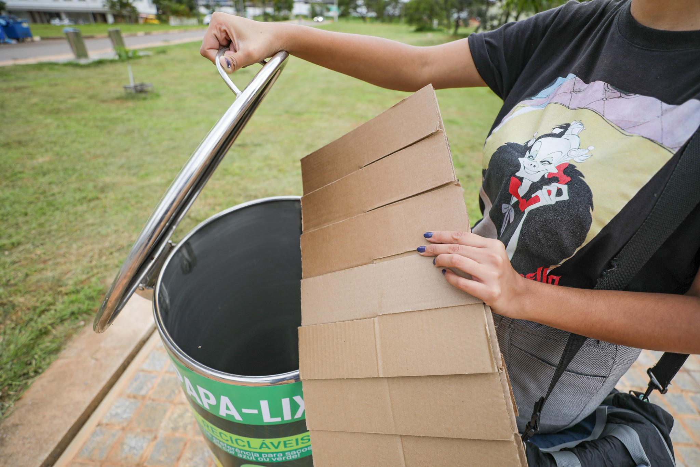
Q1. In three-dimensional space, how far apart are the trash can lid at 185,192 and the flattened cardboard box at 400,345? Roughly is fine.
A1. 38 centimetres

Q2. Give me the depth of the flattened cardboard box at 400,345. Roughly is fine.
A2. 59 centimetres

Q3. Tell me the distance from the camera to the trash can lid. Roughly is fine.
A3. 62 centimetres

